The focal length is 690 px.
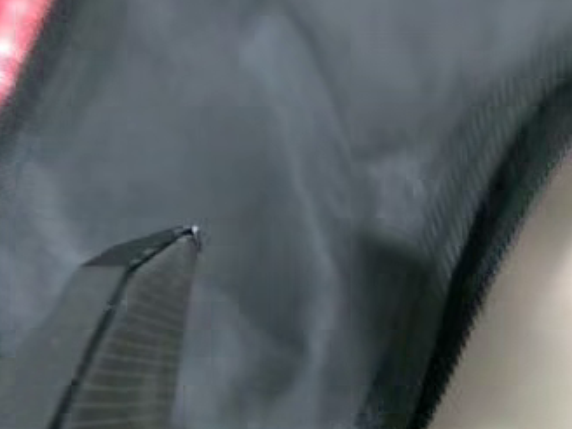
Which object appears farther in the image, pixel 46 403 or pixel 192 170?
pixel 192 170

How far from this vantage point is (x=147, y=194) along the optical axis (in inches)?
6.60

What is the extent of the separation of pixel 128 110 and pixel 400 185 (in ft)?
0.239

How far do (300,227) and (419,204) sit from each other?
26 millimetres

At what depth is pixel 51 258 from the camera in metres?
0.169

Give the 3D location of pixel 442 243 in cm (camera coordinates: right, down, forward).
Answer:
(3.2, 0.6, 13.9)

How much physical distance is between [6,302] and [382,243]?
0.300 ft

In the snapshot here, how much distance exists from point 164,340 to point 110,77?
0.108 meters

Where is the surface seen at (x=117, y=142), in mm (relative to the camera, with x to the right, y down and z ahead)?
(-41, -18, 174)

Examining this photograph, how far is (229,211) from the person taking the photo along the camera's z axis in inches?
6.28

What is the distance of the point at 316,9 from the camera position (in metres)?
0.162

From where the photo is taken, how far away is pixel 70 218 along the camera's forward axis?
17.1 centimetres

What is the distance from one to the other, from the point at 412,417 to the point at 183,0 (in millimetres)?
117

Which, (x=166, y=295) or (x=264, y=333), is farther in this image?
(x=264, y=333)

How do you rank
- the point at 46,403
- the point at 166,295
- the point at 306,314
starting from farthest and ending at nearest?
the point at 306,314 > the point at 166,295 > the point at 46,403

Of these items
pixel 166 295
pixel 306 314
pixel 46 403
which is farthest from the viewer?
pixel 306 314

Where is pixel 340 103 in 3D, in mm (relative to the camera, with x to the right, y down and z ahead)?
(13, -25, 155)

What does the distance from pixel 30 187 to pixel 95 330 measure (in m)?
0.114

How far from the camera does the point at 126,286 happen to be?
7.9 centimetres

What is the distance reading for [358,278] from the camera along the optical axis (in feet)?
0.472

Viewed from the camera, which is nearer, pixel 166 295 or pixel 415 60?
pixel 166 295

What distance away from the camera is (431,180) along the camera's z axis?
0.144 meters

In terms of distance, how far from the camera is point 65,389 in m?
0.065
